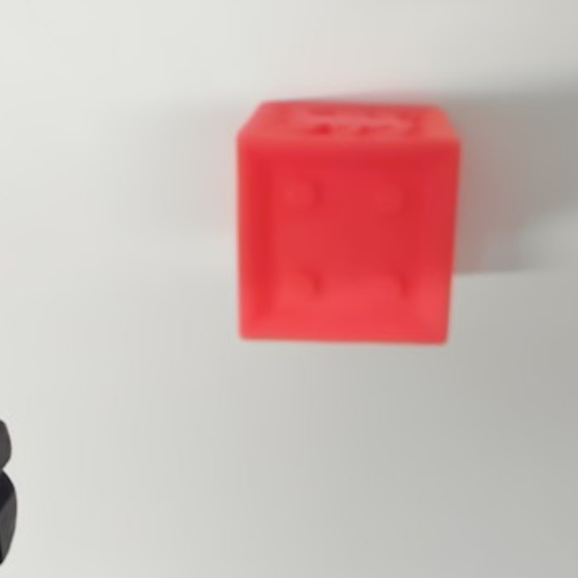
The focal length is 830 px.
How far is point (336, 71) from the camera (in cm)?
24.2
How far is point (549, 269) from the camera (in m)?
0.259
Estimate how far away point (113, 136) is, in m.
0.248
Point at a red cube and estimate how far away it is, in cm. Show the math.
Location: (346, 184)
Edge pixels: (239, 219), (453, 224)
Apparent size = √((453 - 239)² + (224 - 219)²) = 214 px
True size ≈ 5.3 cm
Distance from the camera = focal length × true size / apparent size = 830 × 5.3 / 214 = 20.6 cm
